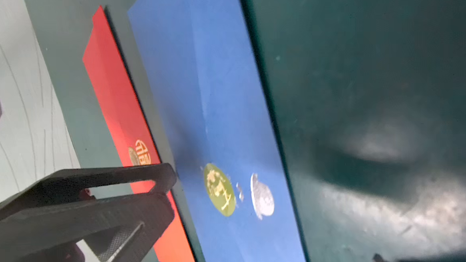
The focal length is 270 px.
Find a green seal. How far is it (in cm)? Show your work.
Location: (219, 189)
Endpoints: (211, 163), (228, 216)
Size in the image = √((228 − 211)² + (216 − 163)²) = 56 px
Real size ≈ 3.1 cm
Depth = focal length × real size / size in the image = 270 × 3.1 / 56 = 14.9 cm
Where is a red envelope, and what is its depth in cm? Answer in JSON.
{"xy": [107, 72], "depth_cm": 23.9}
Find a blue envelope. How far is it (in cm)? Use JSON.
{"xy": [187, 21], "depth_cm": 13.3}
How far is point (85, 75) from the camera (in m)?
0.300
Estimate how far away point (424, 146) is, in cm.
7.3
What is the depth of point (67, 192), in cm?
16.9
